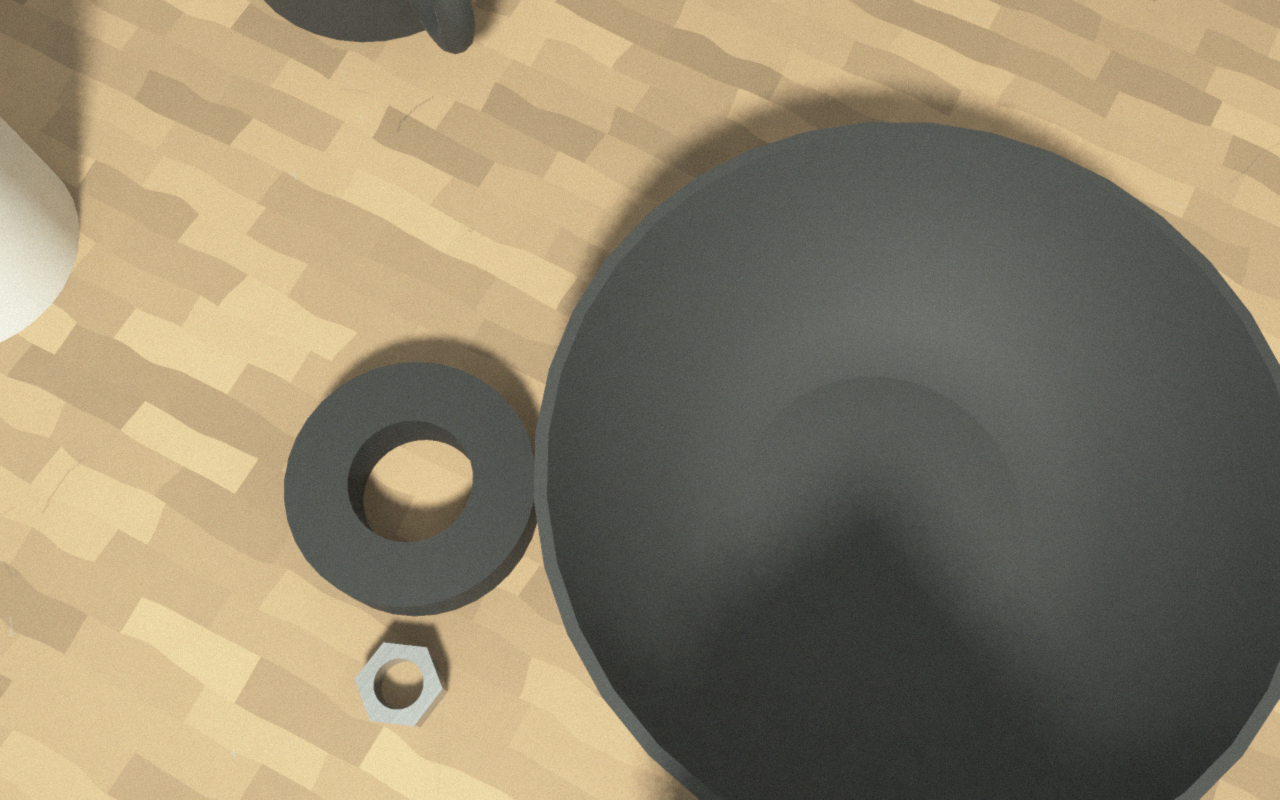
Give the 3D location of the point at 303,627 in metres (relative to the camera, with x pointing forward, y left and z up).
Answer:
(0.305, 0.088, -0.060)

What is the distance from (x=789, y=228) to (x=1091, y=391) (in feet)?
0.300

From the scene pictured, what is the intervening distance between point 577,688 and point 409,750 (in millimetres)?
45

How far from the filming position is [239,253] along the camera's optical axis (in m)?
0.337

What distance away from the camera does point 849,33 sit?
0.361 meters

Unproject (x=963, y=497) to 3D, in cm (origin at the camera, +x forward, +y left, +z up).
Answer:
(31.3, -8.7, -2.6)

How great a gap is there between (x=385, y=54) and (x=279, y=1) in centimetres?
3.4

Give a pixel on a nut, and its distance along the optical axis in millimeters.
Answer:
(377, 673), 293 millimeters

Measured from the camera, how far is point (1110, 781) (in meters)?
0.259

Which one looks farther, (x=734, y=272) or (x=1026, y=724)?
(x=734, y=272)

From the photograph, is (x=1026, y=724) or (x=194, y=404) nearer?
(x=1026, y=724)

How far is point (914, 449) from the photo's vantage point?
317 mm

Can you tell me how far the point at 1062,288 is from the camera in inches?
12.08

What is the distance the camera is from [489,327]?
33.1cm

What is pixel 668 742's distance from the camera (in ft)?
0.824

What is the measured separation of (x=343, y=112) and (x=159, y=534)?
0.443 ft

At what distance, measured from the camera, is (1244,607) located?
0.269 meters

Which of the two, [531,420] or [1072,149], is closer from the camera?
[531,420]
